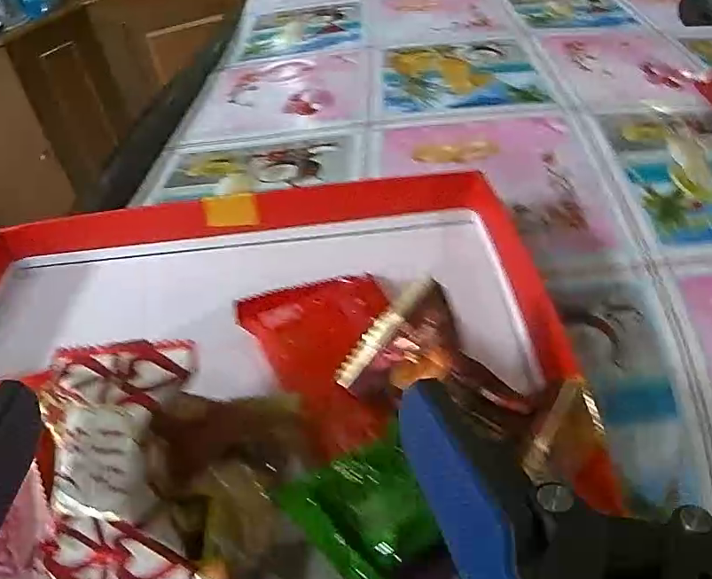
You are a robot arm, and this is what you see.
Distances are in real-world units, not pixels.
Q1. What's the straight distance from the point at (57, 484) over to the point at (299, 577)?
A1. Close to 7.7cm.

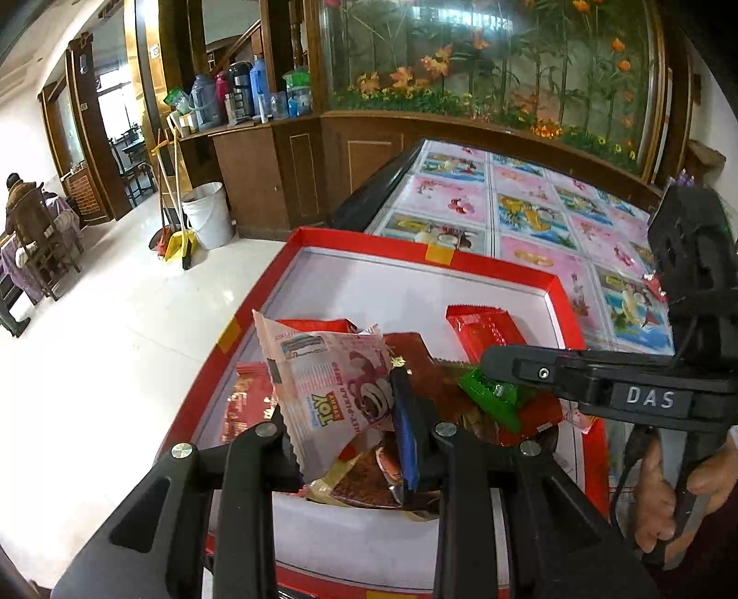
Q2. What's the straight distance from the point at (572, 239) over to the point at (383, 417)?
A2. Close to 40.4cm.

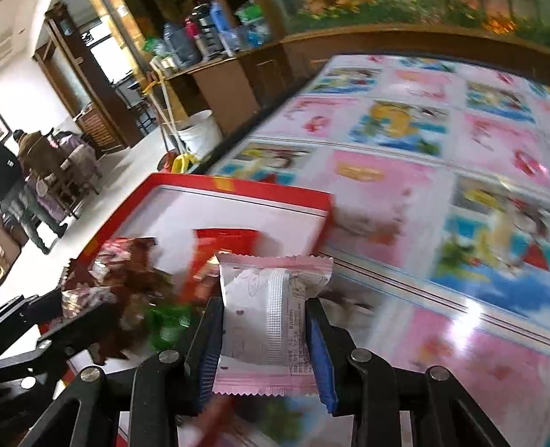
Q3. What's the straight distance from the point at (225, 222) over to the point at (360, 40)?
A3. Close to 121.1cm.

